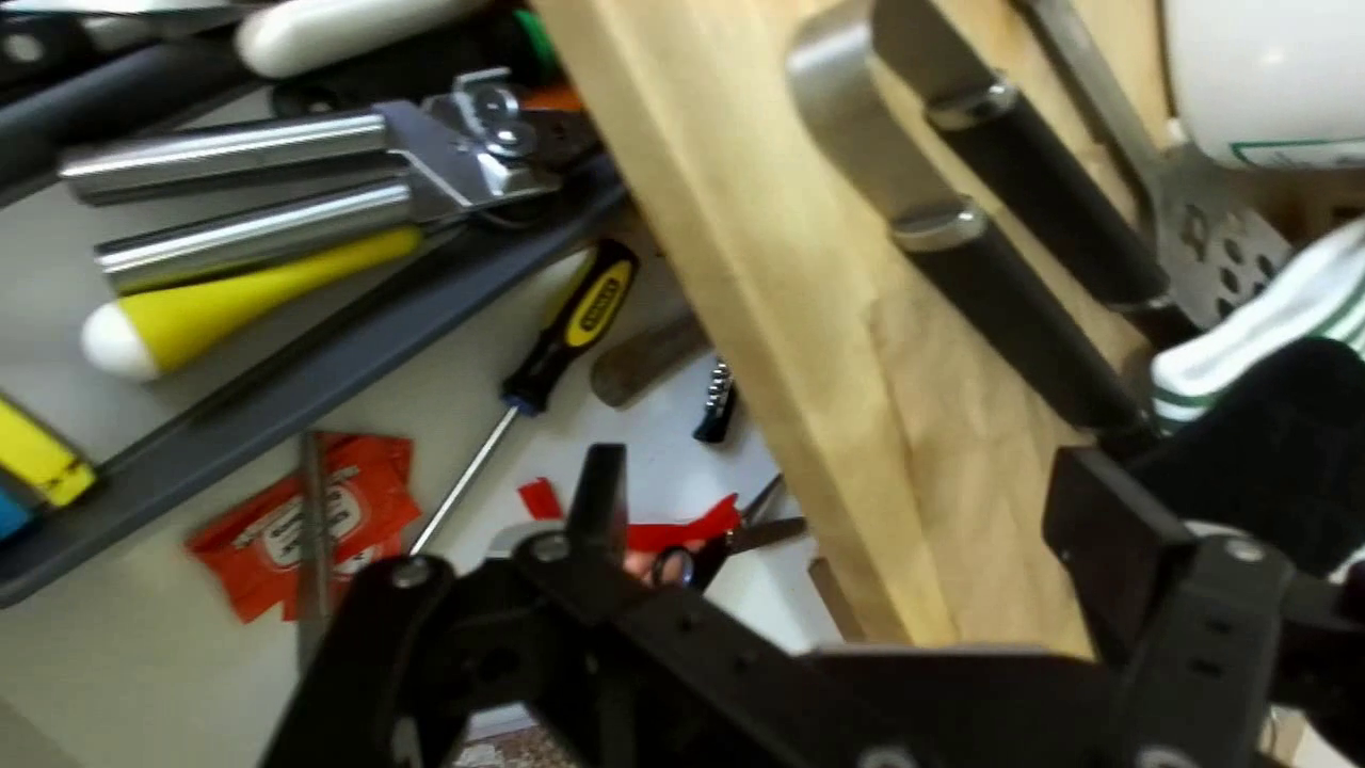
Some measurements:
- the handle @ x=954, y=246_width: 2.6 cm.
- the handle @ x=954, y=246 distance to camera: 23.4 cm.
